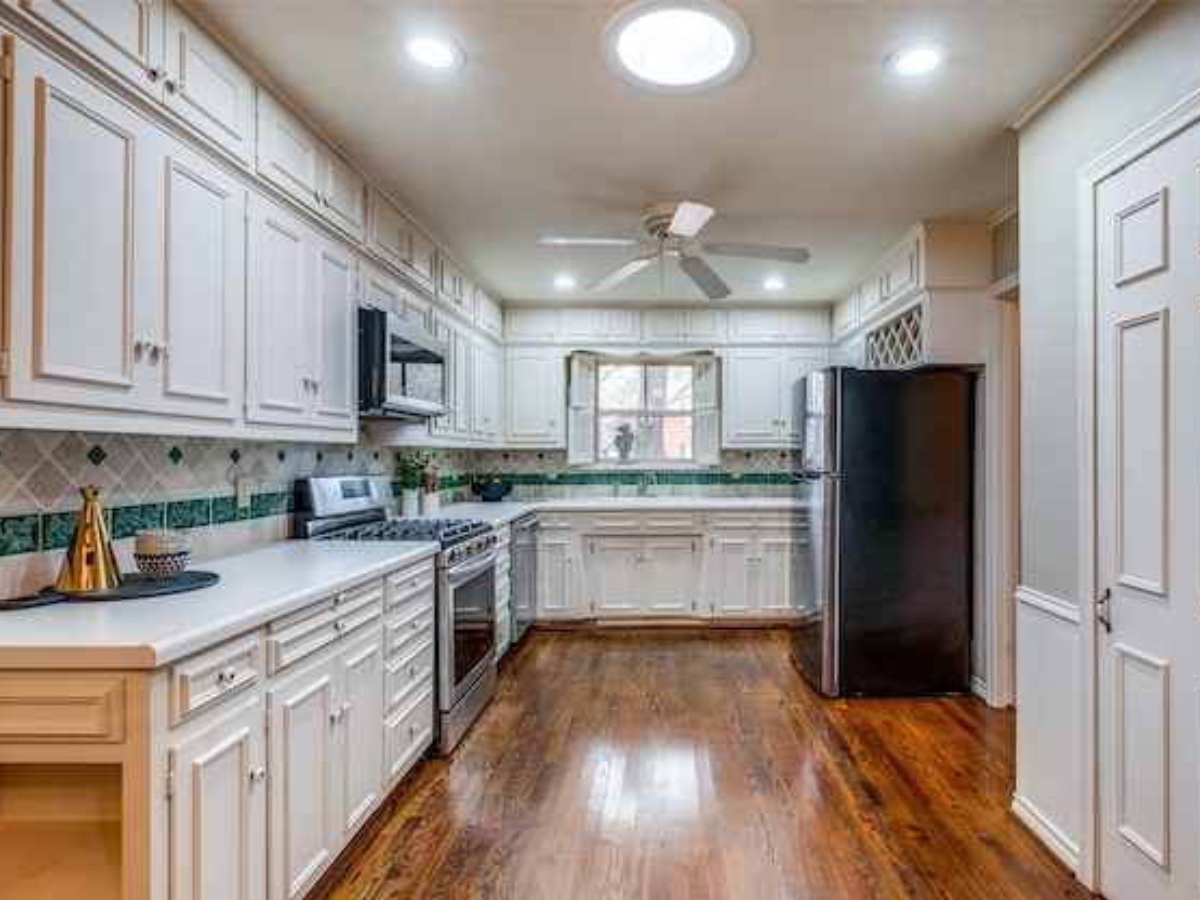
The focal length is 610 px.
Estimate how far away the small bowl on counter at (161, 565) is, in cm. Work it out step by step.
Edges: (134, 560), (189, 558)
Physical size: about 14.5 cm
Size in pixels = sqrt((189 - 134)^2 + (560 - 558)^2) = 55 px
Depth = focal length * physical size / size in pixels = 610 * 14.5 / 55 = 160.8 cm
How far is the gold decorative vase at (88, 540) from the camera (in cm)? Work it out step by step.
Edges: (94, 485), (64, 594)
Physical size: about 27.6 cm
Size in pixels = sqrt((94 - 64)^2 + (594 - 485)^2) = 113 px
Depth = focal length * physical size / size in pixels = 610 * 27.6 / 113 = 149.0 cm
